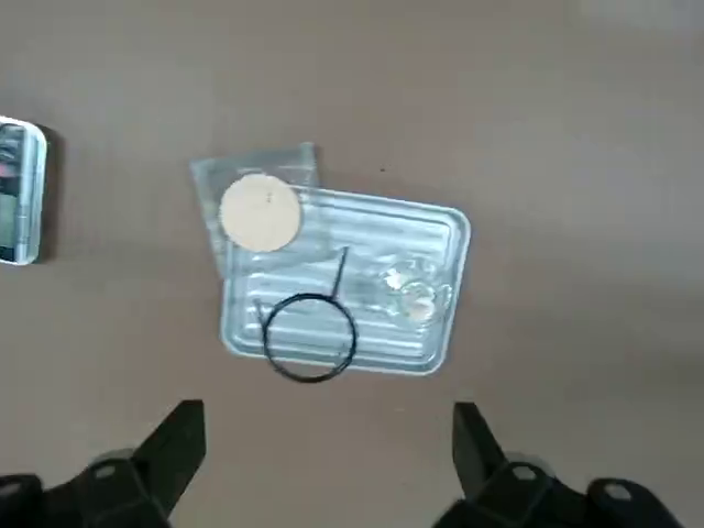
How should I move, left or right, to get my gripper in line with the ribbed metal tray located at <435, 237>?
right
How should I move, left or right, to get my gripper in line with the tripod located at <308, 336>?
left
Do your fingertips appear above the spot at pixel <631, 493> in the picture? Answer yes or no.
Yes.
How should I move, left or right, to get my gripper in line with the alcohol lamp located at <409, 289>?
right
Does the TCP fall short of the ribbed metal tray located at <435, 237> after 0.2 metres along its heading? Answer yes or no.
Yes.
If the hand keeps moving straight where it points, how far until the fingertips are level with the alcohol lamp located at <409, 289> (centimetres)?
33.6
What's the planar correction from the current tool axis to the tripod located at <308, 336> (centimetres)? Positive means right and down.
-5.0, 6.9
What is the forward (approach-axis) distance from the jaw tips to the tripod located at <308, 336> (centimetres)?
33.3
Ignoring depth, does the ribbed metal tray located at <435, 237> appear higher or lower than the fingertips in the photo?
Higher.
